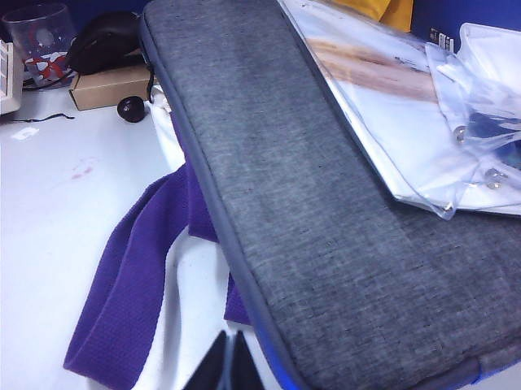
Operator: Looking at the gripper, is the grey fabric case at x=369, y=292 off to its left or its right?
Robot: Right.
Operator: distance from camera to the grey fabric case at x=369, y=292? (in metres)
Robot: 0.145m.
